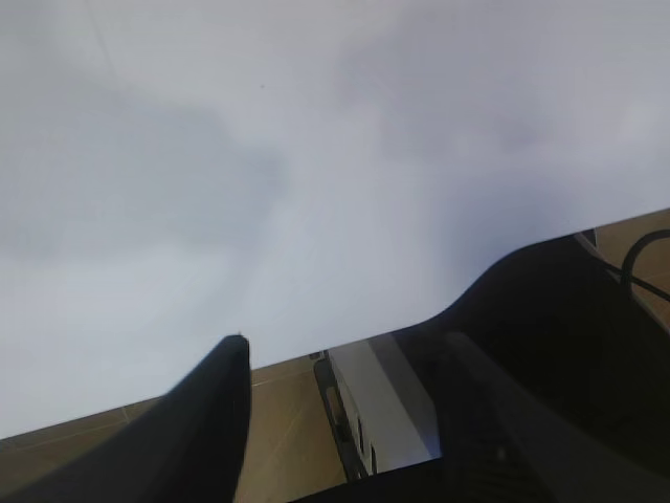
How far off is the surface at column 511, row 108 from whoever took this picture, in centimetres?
About 23.9cm

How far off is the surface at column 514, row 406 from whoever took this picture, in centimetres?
About 8.7cm

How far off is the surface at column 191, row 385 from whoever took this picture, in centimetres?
About 9.3cm

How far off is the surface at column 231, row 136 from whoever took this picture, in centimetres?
About 22.4cm

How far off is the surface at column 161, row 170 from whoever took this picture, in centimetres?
About 22.3cm

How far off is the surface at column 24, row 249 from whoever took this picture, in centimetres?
About 22.3cm

